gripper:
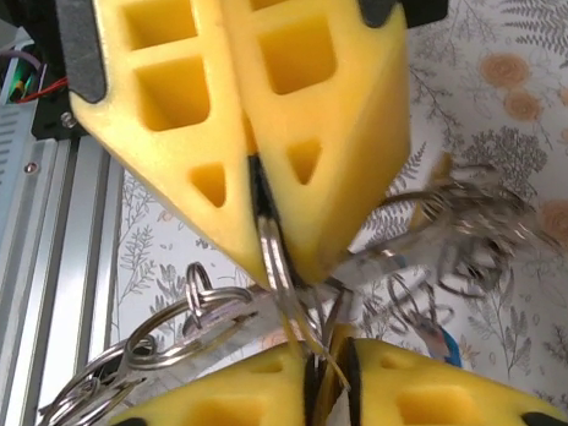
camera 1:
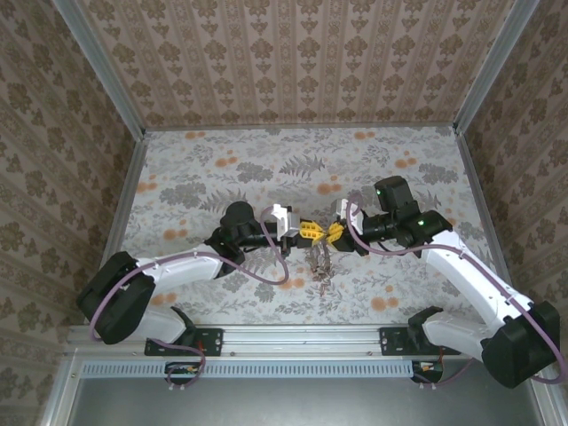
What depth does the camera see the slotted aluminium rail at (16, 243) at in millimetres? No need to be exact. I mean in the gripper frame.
around 377 mm
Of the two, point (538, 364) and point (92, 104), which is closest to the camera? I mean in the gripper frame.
point (92, 104)
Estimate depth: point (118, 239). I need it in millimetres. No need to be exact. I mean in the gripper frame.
around 362 mm
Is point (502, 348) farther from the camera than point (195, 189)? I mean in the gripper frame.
yes
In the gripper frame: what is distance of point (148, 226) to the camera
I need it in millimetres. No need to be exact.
around 362 mm
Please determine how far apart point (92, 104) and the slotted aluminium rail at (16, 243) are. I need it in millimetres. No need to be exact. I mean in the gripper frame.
around 352 mm
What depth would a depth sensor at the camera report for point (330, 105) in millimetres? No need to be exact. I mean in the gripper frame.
around 65 mm
